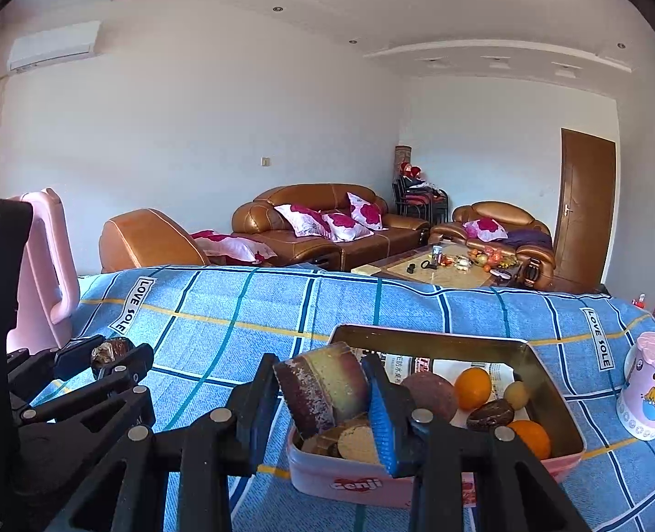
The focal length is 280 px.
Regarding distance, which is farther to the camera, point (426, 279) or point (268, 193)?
point (268, 193)

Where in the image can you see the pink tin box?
[407, 482]

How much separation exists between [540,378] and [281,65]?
3.274m

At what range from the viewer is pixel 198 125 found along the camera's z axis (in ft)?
6.684

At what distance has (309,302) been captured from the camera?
314mm

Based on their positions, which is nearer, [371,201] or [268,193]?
[268,193]

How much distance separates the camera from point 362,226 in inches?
106.94

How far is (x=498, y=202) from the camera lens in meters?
3.266

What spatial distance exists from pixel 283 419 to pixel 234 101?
2.749 m

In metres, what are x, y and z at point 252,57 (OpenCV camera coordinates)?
(-0.717, -2.125, 2.194)

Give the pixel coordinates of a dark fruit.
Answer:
(491, 415)

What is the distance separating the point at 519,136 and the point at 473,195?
1.216 m

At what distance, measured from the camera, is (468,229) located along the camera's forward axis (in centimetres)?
306.5

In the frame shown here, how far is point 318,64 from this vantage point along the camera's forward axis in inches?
109.72

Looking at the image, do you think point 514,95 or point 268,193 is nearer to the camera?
point 268,193

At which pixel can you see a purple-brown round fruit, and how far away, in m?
(430, 392), 0.172 m

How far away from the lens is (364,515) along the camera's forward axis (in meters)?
0.120

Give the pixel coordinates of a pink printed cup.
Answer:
(648,392)

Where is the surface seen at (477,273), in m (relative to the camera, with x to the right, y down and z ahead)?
(0.915, 0.031, 1.551)

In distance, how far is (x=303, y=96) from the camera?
2769 mm

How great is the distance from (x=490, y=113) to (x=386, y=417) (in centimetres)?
459.5
